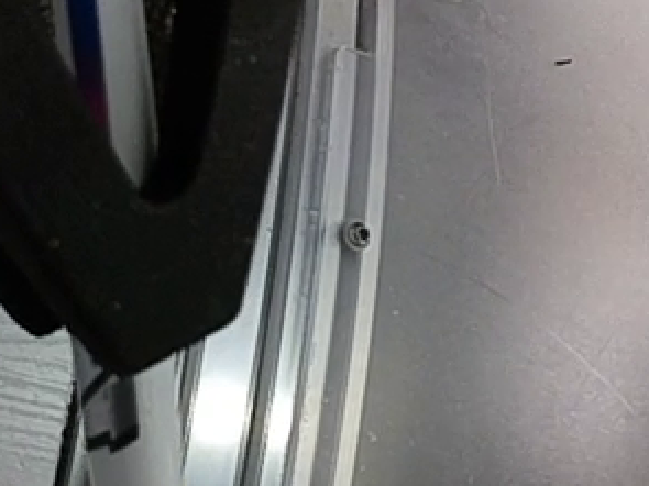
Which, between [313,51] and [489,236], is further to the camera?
[489,236]

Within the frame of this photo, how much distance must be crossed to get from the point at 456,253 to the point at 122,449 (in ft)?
0.920

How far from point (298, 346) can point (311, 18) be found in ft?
0.470

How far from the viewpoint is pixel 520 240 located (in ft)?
1.198

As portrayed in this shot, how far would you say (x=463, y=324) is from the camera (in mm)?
332

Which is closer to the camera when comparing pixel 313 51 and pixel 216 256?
pixel 216 256

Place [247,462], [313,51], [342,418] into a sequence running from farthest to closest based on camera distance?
[313,51], [342,418], [247,462]

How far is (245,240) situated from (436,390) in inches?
10.36

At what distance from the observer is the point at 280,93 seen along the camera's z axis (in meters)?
0.065

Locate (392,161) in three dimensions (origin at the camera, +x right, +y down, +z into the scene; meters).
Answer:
(0.030, -0.036, 0.330)

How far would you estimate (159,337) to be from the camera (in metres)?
0.062

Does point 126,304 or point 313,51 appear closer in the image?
point 126,304

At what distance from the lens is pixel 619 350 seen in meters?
0.394

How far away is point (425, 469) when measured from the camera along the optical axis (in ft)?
1.000

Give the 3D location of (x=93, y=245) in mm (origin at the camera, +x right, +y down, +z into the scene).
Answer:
(-17, 0, 55)

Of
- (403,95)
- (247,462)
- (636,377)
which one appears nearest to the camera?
(247,462)

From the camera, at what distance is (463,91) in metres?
0.368

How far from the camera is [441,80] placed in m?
0.361

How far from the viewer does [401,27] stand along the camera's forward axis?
0.353 meters

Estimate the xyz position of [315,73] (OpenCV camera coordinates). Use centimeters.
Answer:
(-0.2, -7.2, 31.5)

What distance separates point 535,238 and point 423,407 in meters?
0.115

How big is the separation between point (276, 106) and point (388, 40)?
0.963ft
